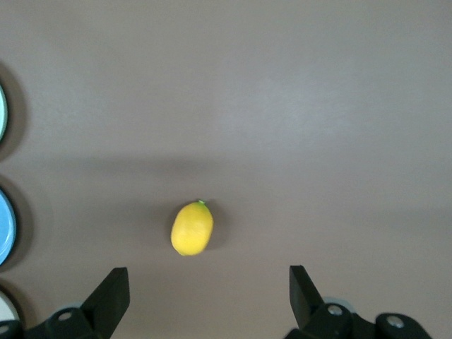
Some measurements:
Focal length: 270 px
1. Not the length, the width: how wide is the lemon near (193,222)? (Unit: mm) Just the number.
59
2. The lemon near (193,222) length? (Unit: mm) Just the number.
90
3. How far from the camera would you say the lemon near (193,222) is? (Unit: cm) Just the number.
41.9
